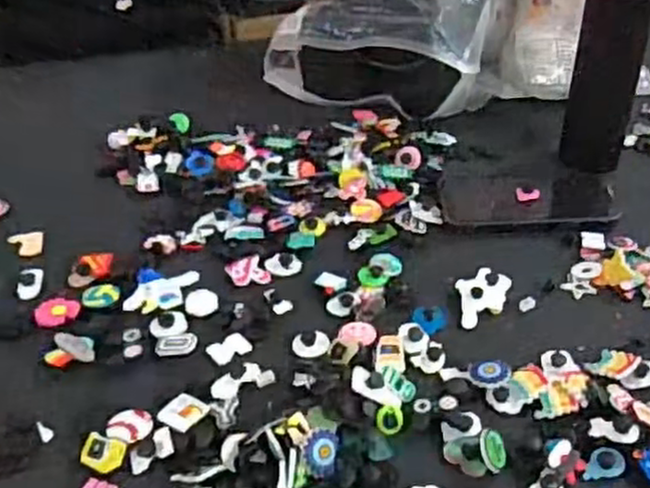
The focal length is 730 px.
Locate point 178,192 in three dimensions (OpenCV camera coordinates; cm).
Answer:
(-12.4, -4.5, 67.3)

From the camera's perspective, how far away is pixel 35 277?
591 mm

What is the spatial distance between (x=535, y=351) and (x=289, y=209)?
250 millimetres

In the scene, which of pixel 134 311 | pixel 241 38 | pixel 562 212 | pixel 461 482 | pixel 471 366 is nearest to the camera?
pixel 461 482

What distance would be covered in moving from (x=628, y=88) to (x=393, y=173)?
236 mm

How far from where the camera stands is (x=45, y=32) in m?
1.11

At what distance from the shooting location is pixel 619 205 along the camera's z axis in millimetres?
643

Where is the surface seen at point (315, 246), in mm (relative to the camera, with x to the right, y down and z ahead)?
(-6, 2, 612)

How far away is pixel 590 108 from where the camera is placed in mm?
653

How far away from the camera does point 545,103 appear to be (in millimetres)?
797

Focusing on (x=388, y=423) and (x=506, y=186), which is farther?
(x=506, y=186)

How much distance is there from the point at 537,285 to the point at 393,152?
20.7 centimetres

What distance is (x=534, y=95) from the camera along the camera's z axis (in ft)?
2.59

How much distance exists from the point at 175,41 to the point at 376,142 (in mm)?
560

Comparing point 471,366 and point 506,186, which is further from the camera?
point 506,186

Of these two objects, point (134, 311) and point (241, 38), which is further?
point (241, 38)

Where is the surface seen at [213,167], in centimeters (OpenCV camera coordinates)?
(-9.7, -6.9, 69.2)

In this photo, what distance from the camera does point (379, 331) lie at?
0.53m

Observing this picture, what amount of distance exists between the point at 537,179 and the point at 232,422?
374mm

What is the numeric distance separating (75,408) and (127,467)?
0.07 metres

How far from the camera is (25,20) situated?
3.626 ft

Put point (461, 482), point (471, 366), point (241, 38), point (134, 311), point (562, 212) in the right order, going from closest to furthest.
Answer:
point (461, 482) < point (471, 366) < point (134, 311) < point (562, 212) < point (241, 38)

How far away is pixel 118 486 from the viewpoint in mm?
439
